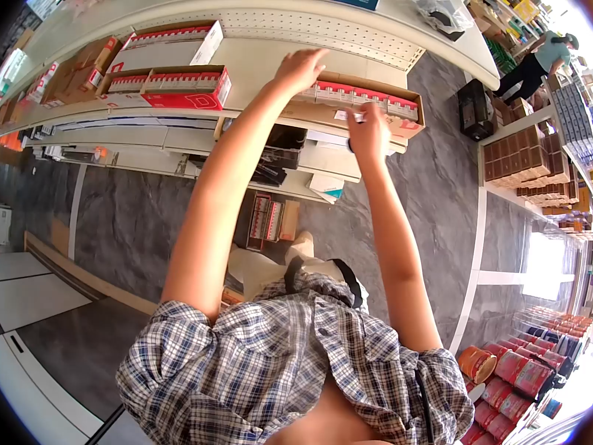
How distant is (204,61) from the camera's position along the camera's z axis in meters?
0.46

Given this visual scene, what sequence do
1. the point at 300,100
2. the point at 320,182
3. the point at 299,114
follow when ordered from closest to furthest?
1. the point at 300,100
2. the point at 299,114
3. the point at 320,182

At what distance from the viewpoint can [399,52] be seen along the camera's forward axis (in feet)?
1.48

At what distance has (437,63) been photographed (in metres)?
1.82

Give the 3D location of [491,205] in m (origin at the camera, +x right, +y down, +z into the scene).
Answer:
(1.863, -0.138, 1.575)

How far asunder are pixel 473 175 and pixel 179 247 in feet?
7.41

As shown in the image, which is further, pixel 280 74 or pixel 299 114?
pixel 299 114

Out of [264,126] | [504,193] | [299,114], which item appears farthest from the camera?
[504,193]

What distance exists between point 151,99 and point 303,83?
39.5cm

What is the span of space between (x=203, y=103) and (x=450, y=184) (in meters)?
1.87

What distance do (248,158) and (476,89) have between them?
229.9 cm

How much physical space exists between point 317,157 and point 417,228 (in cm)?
103.6

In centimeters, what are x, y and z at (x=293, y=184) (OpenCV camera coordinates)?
(-1.9, -21.6, 127.2)

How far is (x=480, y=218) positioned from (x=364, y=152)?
1981mm

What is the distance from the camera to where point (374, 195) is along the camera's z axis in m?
0.38

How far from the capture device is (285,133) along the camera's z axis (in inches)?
30.90

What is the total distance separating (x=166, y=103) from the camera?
0.44 m

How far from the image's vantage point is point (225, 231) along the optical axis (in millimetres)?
284

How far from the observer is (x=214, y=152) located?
0.30 meters

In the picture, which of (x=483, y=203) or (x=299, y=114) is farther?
(x=483, y=203)

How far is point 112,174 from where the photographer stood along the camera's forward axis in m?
1.37

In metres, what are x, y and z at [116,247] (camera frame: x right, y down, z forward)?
(-1.391, 0.204, 1.345)

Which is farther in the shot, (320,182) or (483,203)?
(483,203)
